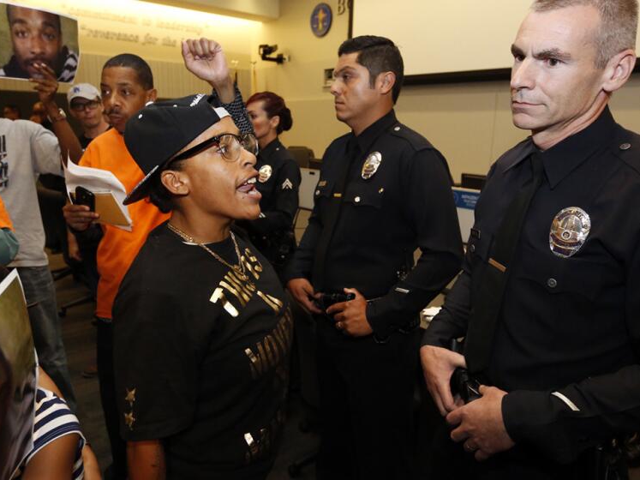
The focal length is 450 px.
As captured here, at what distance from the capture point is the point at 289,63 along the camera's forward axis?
7137mm

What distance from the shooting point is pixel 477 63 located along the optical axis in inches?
174

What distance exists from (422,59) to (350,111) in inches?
139

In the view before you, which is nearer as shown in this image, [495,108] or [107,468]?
[107,468]

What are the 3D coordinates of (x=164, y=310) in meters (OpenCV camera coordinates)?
(-0.33, 0.15, 0.95)

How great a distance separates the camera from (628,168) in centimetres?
95

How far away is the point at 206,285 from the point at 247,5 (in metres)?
6.91

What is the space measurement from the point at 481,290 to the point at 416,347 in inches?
30.0

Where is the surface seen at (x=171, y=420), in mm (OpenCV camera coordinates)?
(-317, 385, 942)

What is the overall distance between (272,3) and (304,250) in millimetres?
6299

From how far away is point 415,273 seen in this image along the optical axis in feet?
5.31

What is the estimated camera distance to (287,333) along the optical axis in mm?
1187

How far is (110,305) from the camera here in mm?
1745

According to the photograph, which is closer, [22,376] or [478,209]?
[22,376]

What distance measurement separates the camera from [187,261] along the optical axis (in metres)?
1.04

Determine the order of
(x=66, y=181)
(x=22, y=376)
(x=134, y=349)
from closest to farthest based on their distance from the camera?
(x=22, y=376)
(x=134, y=349)
(x=66, y=181)

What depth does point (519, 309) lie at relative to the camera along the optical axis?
1.06m

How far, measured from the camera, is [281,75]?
24.1 ft

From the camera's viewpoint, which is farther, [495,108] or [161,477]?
[495,108]

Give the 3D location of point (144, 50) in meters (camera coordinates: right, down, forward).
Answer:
(-2.66, -2.87, 6.66)

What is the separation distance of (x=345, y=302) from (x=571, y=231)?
0.87m

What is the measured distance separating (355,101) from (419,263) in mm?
707

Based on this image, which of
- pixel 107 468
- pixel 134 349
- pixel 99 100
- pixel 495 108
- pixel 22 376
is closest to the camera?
pixel 22 376
